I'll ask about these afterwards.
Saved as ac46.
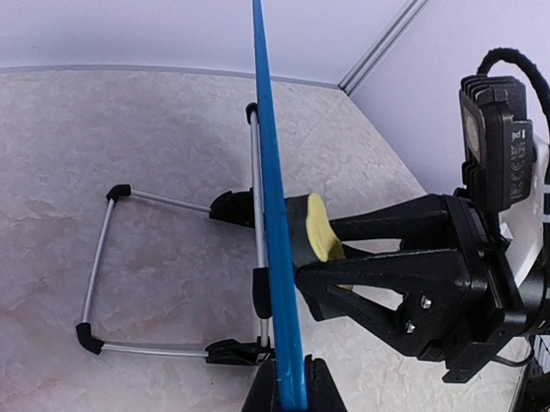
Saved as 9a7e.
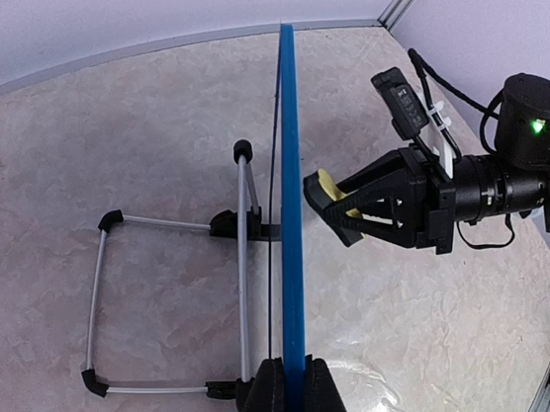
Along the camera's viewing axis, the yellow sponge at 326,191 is 28 cm out.
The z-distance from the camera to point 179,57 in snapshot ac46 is 50 cm.
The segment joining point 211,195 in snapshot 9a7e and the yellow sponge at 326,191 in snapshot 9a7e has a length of 12 cm.
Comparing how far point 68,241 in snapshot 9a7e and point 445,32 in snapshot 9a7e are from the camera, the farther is point 445,32 in snapshot 9a7e.
